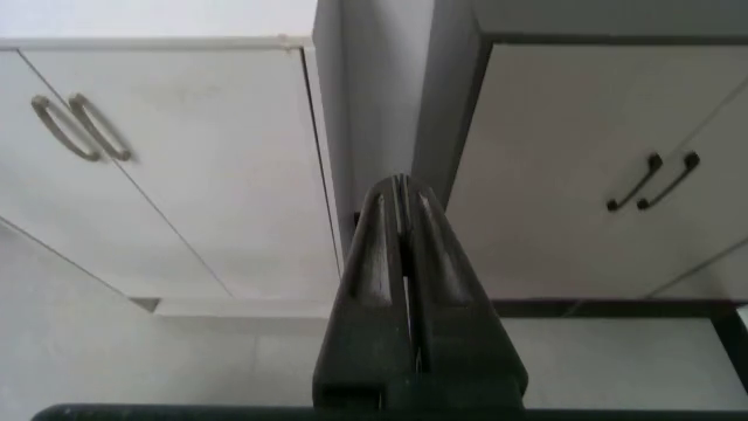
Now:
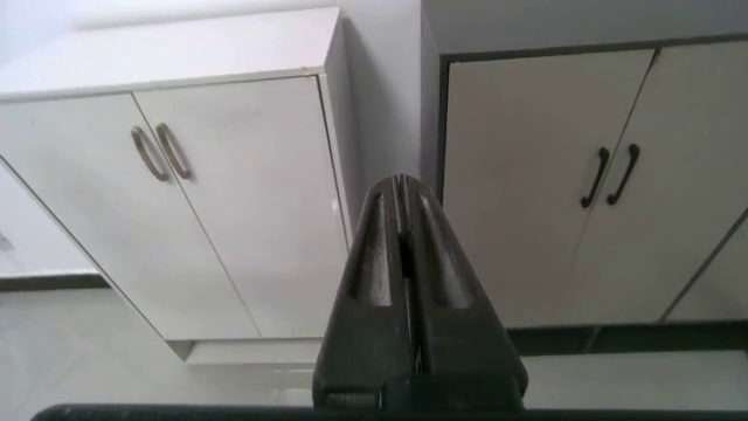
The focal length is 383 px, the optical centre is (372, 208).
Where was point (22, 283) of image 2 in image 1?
out of view
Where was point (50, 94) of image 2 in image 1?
out of view
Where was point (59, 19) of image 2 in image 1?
out of view
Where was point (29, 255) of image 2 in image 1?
out of view
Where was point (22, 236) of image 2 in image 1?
out of view
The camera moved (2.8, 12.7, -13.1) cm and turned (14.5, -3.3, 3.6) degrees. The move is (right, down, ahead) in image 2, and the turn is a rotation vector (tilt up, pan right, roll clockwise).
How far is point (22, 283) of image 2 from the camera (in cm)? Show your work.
Same point in image 1: out of view, so can't triangulate
Depth by eye ≈ 125.7 cm
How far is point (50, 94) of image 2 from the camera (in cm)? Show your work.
Same point in image 1: out of view, so can't triangulate
Depth by eye ≈ 51.2 cm
